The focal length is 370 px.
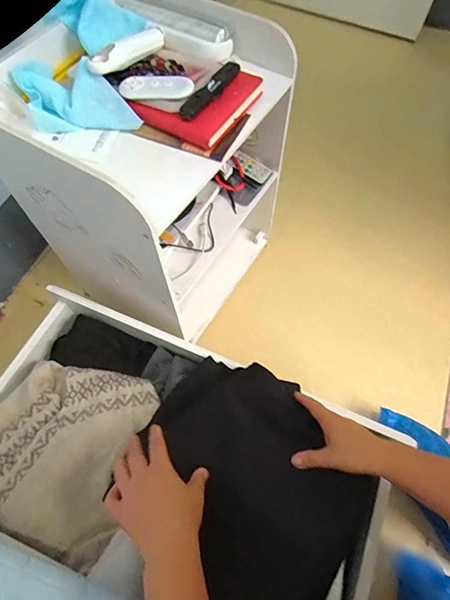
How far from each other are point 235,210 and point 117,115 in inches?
9.90

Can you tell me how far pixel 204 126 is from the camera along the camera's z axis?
18.48 inches

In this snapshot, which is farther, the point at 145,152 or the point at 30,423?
the point at 30,423

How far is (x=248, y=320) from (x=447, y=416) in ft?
1.464

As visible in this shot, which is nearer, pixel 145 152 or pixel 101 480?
pixel 145 152

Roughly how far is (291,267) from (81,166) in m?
0.642

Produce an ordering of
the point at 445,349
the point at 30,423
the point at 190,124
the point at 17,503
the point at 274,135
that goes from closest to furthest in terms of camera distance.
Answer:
1. the point at 190,124
2. the point at 17,503
3. the point at 30,423
4. the point at 274,135
5. the point at 445,349

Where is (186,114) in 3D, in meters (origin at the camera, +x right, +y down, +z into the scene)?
(-0.047, -0.228, 0.458)

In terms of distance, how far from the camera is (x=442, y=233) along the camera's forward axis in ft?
2.937

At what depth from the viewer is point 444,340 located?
2.687 feet

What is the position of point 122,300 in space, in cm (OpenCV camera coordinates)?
(-19.8, 0.1, 72.9)

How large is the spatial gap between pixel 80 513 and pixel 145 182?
1.515 feet

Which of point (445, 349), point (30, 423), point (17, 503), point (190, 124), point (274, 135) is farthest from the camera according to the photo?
point (445, 349)

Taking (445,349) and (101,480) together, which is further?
(445,349)

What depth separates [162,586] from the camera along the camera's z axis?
310 millimetres

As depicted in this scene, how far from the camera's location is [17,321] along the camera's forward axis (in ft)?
2.769

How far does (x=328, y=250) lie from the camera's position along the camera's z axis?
3.088ft

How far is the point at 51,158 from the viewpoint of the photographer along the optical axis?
0.403m

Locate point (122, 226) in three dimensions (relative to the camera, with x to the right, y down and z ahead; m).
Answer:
(-0.122, -0.088, 0.446)

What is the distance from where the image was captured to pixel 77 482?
21.04 inches

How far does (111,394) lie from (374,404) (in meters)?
0.514

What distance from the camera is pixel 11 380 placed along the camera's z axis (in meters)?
0.642

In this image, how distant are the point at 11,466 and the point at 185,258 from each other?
40.1 centimetres
